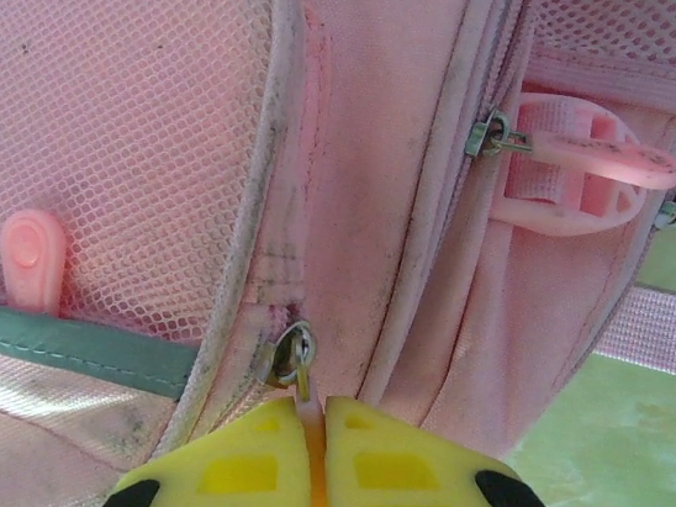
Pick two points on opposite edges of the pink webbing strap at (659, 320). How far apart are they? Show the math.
True size ≈ 2.5 cm
Edge pixels: (646, 366), (667, 294)
Apparent size = √((667 − 646)² + (366 − 294)²) = 75 px
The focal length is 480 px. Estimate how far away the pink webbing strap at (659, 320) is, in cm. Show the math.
Distance from the camera = focal length × true size / apparent size = 480 × 2.5 / 75 = 16.0 cm
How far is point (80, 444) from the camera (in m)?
0.095
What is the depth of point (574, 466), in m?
0.165
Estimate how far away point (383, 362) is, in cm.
11.6
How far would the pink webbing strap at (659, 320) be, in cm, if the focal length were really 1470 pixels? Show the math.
Distance from the camera = focal length × true size / apparent size = 1470 × 2.5 / 75 = 49.0 cm
